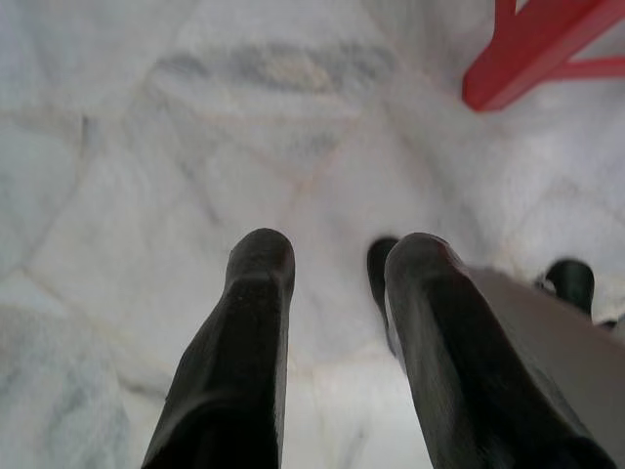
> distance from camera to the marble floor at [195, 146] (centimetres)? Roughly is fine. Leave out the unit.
63
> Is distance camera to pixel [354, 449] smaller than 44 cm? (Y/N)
N
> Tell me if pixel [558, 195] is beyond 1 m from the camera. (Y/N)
N
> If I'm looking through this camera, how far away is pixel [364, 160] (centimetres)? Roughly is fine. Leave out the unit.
61
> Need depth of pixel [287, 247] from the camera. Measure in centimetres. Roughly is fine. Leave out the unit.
10
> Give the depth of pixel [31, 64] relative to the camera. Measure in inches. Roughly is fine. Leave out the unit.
25
